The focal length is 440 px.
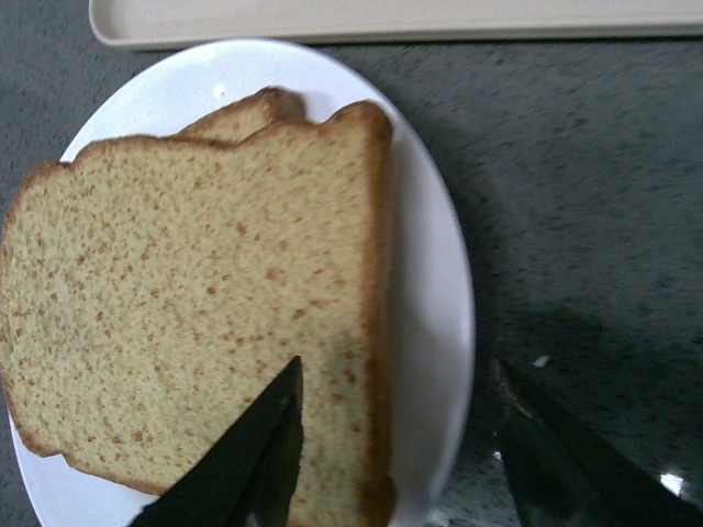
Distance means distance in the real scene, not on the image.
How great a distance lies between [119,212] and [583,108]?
0.163m

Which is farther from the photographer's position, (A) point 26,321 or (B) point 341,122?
(A) point 26,321

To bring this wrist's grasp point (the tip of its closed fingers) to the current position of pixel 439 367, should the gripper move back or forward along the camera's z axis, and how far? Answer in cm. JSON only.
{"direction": "forward", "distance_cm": 1.8}

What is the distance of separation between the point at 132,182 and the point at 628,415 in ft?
0.587

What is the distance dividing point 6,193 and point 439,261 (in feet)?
0.944

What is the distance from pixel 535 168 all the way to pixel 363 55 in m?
0.081

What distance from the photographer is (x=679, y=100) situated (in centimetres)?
12.3

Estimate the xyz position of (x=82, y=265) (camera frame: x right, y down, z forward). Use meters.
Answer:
(-0.105, -0.001, 0.169)

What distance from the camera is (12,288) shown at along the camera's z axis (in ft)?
0.618

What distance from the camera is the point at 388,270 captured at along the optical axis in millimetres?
119

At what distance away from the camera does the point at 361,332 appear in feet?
0.378

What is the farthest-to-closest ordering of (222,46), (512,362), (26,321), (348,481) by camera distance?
(26,321), (222,46), (512,362), (348,481)

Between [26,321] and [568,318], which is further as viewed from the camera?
[26,321]

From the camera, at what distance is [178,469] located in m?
0.146

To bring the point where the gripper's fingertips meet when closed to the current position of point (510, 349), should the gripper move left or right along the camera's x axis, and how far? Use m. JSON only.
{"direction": "right", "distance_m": 0.041}

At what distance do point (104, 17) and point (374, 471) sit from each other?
0.853 ft

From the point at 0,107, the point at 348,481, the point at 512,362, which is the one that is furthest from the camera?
the point at 0,107

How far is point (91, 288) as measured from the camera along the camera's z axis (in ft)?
0.545

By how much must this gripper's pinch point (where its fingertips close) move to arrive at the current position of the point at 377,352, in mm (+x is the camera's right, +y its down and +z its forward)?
(-1, -1, 14)

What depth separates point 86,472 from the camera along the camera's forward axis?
169 millimetres

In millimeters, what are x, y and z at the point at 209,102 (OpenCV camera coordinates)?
(-55, -64, 167)

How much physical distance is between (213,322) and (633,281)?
0.410 ft

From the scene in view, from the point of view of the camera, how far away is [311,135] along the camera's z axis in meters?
0.127

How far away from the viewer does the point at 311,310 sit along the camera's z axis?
12.2cm

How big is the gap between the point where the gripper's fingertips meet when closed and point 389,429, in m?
0.025

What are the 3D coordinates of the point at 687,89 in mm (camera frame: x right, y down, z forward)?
(94, -51, 122)
